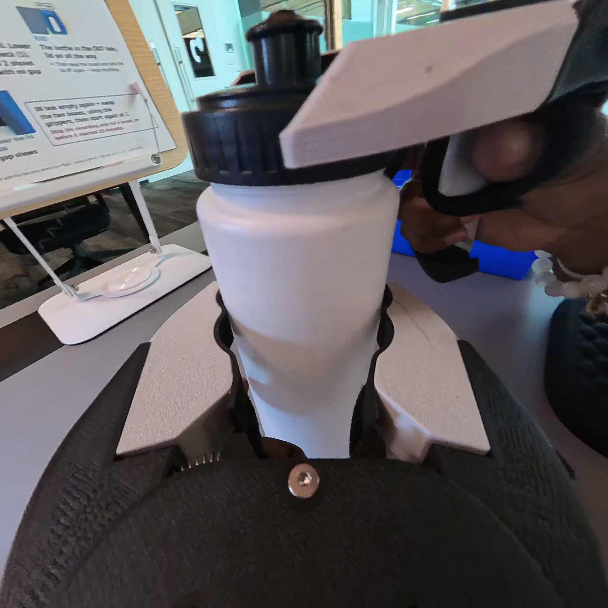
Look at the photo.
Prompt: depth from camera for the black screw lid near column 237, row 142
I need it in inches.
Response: 2 in

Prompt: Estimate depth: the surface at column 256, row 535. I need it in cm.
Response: 4 cm

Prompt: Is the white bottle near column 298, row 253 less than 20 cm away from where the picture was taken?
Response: yes

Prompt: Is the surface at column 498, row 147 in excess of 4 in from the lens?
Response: no

